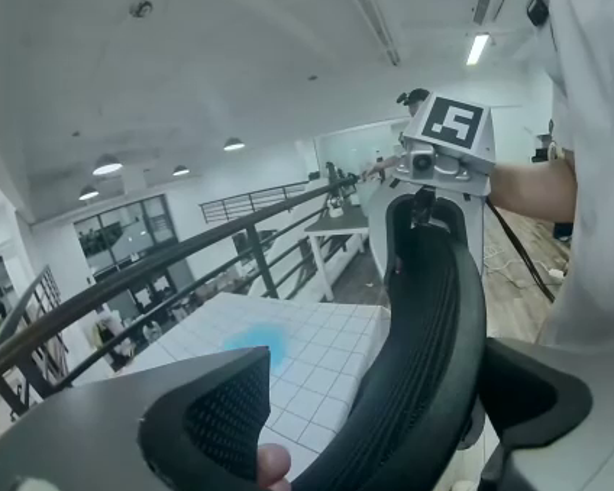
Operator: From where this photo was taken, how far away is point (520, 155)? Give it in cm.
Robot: The camera is 327.6 centimetres from point (520, 155).
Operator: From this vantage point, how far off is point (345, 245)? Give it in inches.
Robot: About 126.2 inches from the camera.
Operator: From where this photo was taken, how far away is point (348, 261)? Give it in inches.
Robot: Roughly 112.5 inches from the viewpoint.
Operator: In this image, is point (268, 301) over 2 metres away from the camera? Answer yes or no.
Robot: No.
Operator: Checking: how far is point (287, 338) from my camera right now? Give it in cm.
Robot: Its depth is about 72.6 centimetres.
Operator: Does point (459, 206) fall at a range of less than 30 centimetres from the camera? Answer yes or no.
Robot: Yes.
